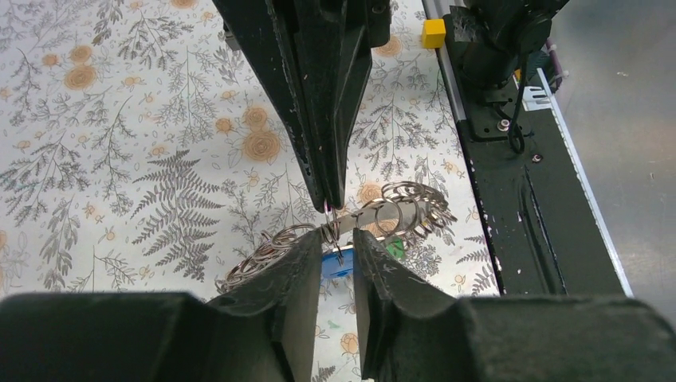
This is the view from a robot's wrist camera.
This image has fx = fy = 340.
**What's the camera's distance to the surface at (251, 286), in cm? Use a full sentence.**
In this image, the depth of the surface at (251, 286) is roughly 8.3 cm.

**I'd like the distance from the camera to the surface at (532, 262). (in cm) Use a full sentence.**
The surface at (532, 262) lies at roughly 35.4 cm from the camera.

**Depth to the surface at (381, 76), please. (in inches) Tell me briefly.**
The surface at (381, 76) is at a depth of 17.5 in.

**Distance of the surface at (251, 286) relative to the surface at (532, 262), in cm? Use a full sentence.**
The segment joining the surface at (532, 262) and the surface at (251, 286) has a length of 35.4 cm.

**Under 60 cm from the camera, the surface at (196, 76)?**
Yes.

